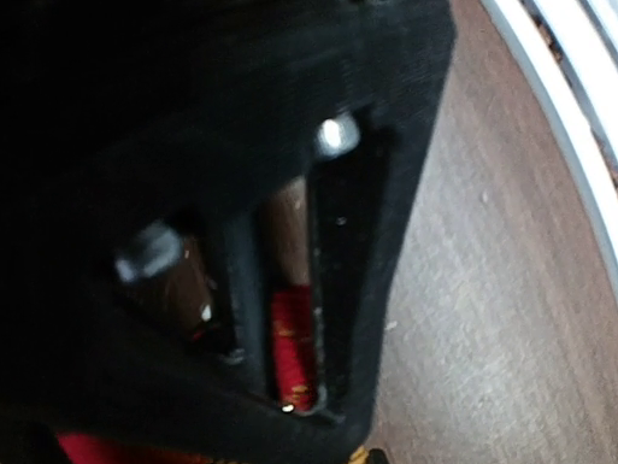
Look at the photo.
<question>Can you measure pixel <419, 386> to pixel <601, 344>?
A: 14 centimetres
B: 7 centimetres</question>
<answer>B</answer>
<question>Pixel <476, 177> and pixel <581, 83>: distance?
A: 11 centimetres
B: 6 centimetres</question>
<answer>B</answer>
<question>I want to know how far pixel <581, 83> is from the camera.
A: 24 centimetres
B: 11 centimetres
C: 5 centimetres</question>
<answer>B</answer>
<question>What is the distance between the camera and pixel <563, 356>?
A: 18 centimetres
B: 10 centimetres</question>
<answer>B</answer>
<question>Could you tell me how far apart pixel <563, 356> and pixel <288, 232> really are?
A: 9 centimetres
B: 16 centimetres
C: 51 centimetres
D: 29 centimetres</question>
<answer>A</answer>
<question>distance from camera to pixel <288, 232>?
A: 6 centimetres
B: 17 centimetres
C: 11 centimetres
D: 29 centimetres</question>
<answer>C</answer>
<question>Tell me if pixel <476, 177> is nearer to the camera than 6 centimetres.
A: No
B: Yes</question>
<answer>A</answer>
